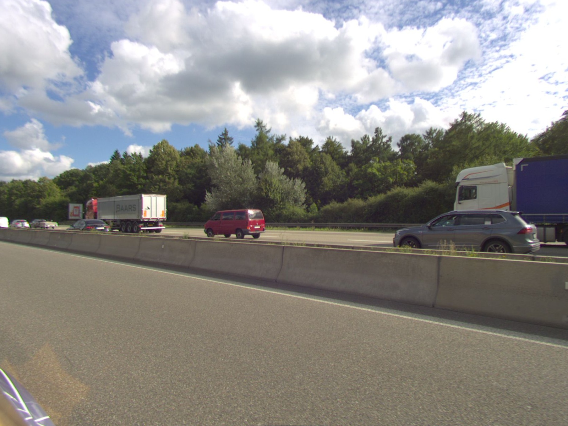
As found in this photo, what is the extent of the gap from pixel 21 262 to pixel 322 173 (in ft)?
157

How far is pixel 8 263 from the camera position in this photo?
1292 centimetres

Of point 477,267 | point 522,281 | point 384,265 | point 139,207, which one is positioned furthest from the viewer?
point 139,207

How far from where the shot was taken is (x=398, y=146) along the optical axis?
249 ft

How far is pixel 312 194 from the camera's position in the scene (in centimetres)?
5758

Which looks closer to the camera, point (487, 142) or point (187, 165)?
point (487, 142)

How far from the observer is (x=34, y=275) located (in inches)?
383

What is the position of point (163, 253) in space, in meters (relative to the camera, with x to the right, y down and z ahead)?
(-3.87, 1.28, 11.53)

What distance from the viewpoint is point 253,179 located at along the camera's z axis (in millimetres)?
52255

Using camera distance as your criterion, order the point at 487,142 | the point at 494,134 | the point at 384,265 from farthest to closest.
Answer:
the point at 487,142, the point at 494,134, the point at 384,265

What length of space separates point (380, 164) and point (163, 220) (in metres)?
38.3

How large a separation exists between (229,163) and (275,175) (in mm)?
7266

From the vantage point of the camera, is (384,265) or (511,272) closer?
(511,272)

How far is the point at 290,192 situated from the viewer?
164ft

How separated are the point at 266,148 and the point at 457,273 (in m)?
58.3

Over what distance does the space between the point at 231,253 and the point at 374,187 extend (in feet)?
175

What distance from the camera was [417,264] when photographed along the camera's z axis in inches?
234

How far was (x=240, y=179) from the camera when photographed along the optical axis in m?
53.0

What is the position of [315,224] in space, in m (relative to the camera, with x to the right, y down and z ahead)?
(3.79, 1.36, 42.71)

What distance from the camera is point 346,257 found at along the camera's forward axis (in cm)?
690

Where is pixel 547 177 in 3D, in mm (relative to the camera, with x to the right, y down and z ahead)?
(11818, -1556, 15527)

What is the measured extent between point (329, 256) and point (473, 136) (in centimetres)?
4505

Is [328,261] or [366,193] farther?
[366,193]
